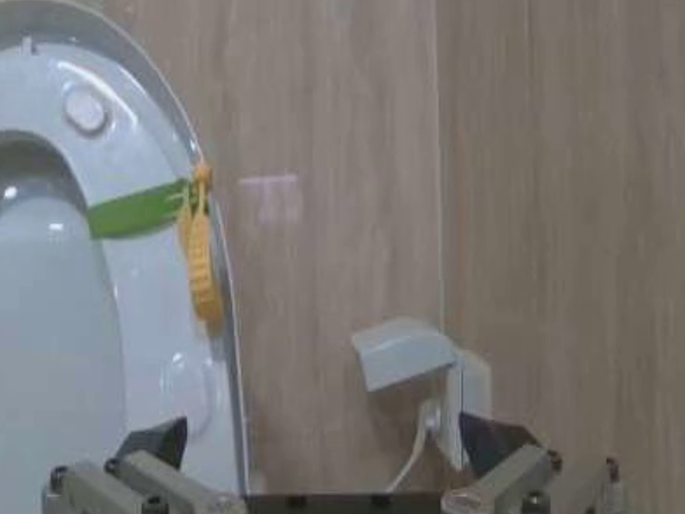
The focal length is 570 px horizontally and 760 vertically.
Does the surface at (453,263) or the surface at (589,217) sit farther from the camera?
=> The surface at (453,263)
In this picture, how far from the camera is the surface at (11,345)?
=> 45 centimeters
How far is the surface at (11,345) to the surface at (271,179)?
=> 36 centimeters
